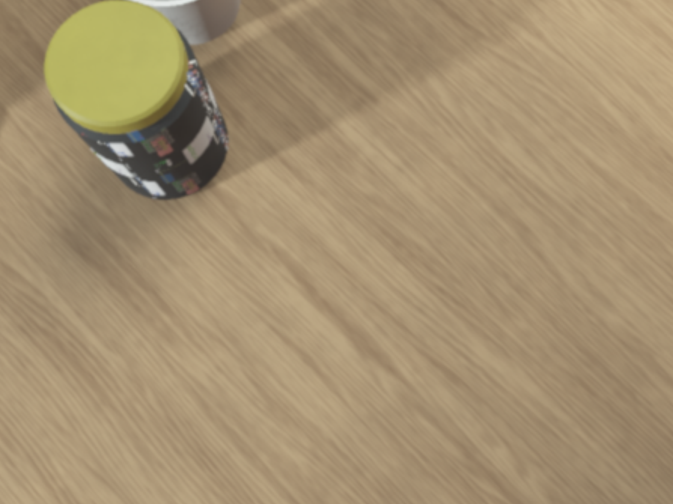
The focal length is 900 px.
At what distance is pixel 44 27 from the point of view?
613mm

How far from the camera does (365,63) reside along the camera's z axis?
0.598m

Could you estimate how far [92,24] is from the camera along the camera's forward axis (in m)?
0.464

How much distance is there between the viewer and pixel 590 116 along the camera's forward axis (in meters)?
0.584

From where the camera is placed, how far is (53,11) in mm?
615

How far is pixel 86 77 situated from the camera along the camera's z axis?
0.458 m

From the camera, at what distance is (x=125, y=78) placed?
457 millimetres

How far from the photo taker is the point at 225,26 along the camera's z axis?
597 mm
